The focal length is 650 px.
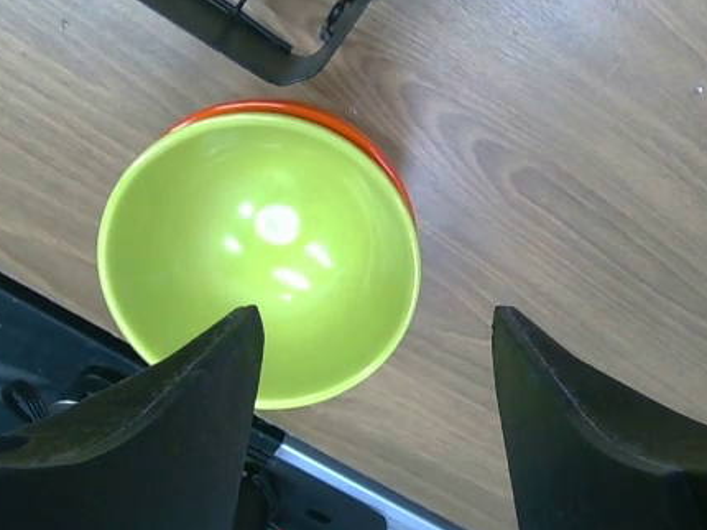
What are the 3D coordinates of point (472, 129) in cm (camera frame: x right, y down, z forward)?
(5.3, -6.0, 28.1)

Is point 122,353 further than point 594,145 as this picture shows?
Yes

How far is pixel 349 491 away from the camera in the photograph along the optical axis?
15.27 inches

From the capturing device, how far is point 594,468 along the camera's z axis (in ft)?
0.229

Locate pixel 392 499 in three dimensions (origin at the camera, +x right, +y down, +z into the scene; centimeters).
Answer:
(2.4, 13.9, 38.9)

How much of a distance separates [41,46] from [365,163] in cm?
16.0

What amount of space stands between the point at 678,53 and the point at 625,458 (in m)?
0.253

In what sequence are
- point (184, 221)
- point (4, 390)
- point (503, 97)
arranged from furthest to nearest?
point (4, 390), point (503, 97), point (184, 221)

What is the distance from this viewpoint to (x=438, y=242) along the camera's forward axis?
0.308 metres

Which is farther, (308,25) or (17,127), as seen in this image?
(17,127)

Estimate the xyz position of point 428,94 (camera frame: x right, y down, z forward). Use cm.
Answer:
(3.3, -7.4, 27.5)

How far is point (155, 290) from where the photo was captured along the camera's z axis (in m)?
0.247

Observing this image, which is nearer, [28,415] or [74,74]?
[74,74]

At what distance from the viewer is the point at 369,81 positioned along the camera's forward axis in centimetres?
27.4

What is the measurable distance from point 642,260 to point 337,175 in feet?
0.539

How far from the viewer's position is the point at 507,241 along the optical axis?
1.004 feet

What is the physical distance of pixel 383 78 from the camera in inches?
10.75

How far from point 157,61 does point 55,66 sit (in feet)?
0.143

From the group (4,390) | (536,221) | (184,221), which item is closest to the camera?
(184,221)

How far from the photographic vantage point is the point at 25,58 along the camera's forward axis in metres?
0.276

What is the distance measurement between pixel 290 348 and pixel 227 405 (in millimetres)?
140

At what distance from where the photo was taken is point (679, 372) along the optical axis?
338 millimetres

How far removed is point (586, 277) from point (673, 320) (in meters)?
0.056
